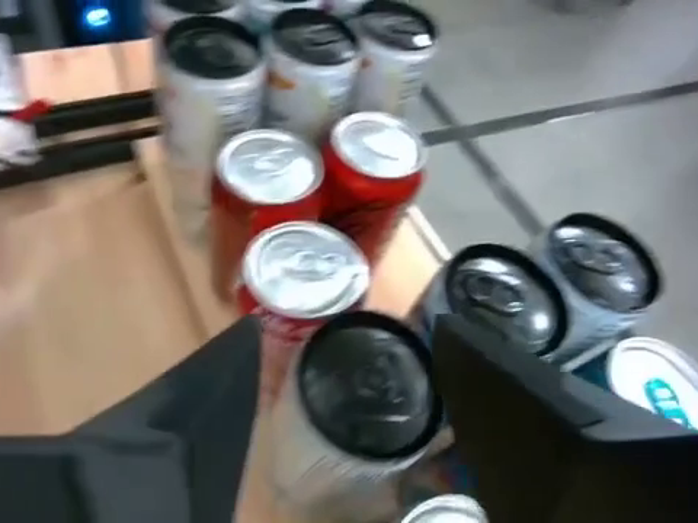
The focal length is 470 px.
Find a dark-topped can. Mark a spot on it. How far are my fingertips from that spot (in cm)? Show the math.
Where the fingertips would meet: pixel (358, 338), depth ≈ 10.9 cm
Dark-topped can: pixel (601, 268), depth ≈ 21.0 cm
Ahead = object depth − fingertip depth = 21.0 − 10.9 = 10.1 cm
Right of the fingertips ≈ 11.9 cm
Down from the fingertips ≈ -1.4 cm
Distance = √(ahead² + right² + down²) = √(10.1² + 11.9² + (-1.4)²) = 15.7 cm
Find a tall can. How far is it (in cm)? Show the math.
Pixel: (268, 166)
Edge pixels: (213, 212), (317, 217)
Span in the image = √((317 − 213)² + (217 − 212)²) = 104 px
Real span ≈ 5.7 cm
Distance from the camera = focal length × real span / span in the image = 470 × 5.7 / 104 = 25.8 cm
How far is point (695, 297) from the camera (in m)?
1.624
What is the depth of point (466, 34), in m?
2.384
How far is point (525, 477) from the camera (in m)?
0.071
